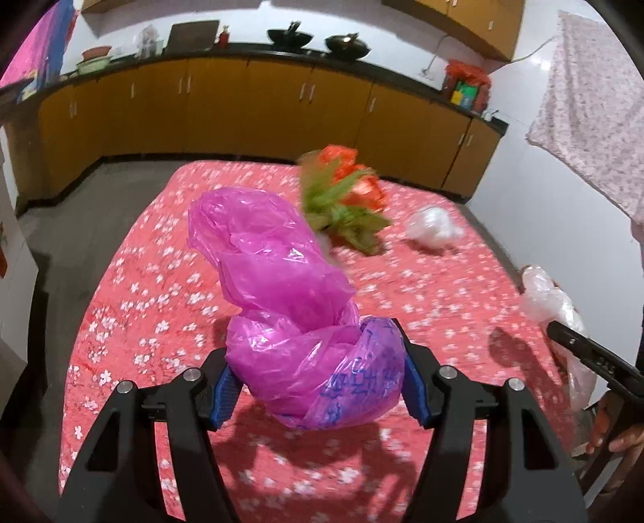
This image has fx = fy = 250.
in the picture how much farther away point (175, 336) is than the pink bag seen at (298, 322)
Roughly is fine. -> Approx. 73 mm.
Estimate the true distance between the desk seen at (161, 290) and point (507, 113). Roughly is fine. -> Approx. 2322 mm.
Tell me how far it is between point (175, 336) and the pink bag seen at (298, 322). Roughly is fine. -> Approx. 133 mm.
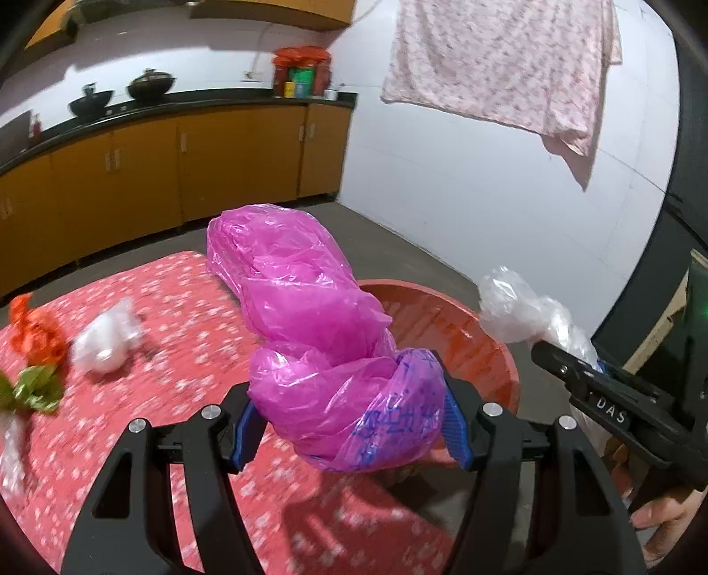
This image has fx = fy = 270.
Estimate the true distance between point (165, 233) and the crumpled magenta plastic bag seen at (319, 336). Roughly is fine. -> Approx. 1694 mm.
Tell me how far it is between point (548, 437) and point (241, 170). Roughly is fine. -> Approx. 1687 mm.
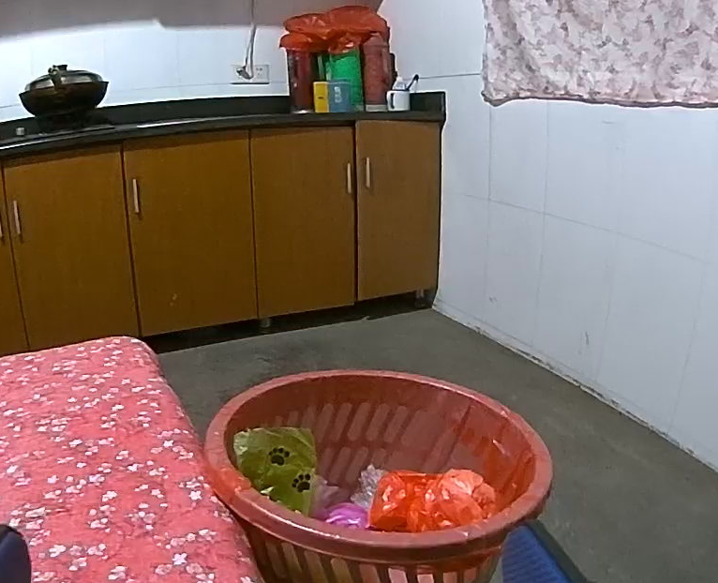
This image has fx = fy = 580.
Estimate the true distance between point (208, 311) and the green paw-print wrapper seen at (276, 464). Roughly is fine. -> Approx. 1546 mm.
Tell me how far it is between point (488, 32) and point (203, 99). Roughly is fine. -> Approx. 1159 mm.
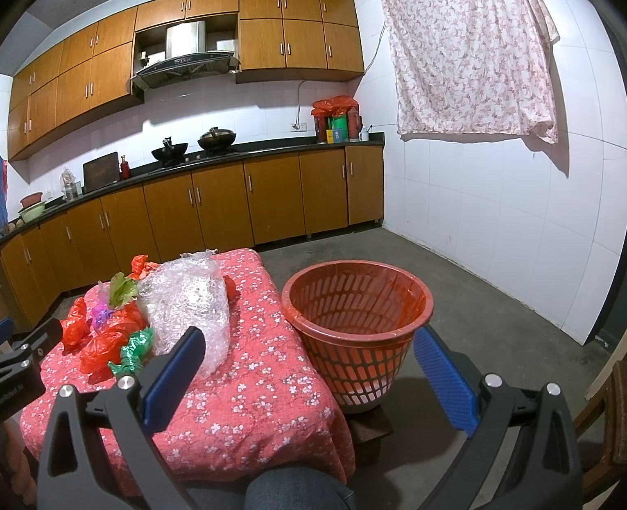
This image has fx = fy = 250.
Estimate the true distance between the orange slatted basket seen at (357, 319) and point (340, 204). Roughly is fine. -> Approx. 1523 mm.
Tell me how far it is between point (435, 434) and point (367, 255). Roughly is fine. -> Approx. 1314 mm.
